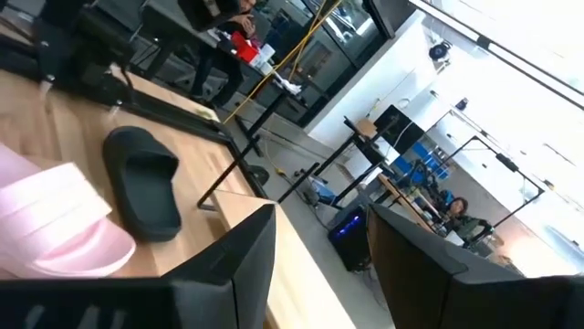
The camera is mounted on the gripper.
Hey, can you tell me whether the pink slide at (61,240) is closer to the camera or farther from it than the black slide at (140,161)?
Closer

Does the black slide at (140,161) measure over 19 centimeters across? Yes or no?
No

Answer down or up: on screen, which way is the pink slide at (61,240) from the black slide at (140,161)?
Down

